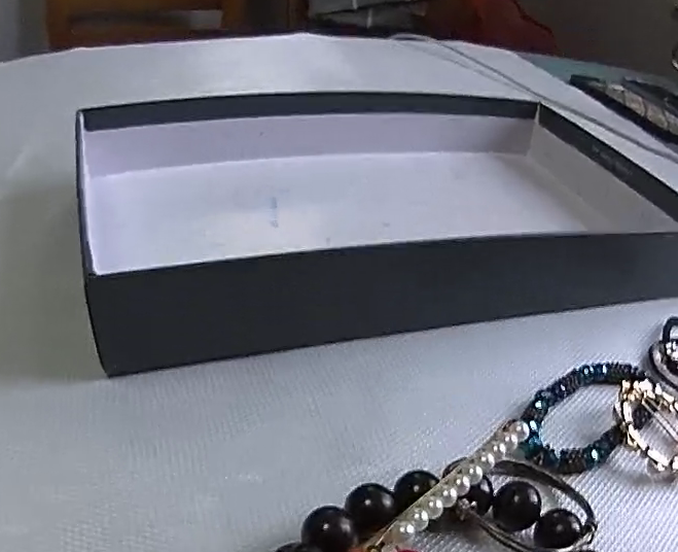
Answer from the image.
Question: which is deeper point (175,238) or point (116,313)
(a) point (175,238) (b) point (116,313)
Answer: (a)

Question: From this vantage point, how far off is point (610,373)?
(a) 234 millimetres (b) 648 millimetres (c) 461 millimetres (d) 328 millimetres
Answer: (a)

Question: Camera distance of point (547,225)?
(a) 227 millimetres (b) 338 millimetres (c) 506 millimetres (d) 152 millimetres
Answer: (b)

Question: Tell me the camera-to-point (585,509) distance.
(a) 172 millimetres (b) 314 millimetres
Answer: (a)

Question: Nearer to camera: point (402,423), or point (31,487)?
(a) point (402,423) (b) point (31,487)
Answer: (b)

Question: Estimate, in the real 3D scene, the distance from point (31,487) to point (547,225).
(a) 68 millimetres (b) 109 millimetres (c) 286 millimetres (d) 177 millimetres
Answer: (c)

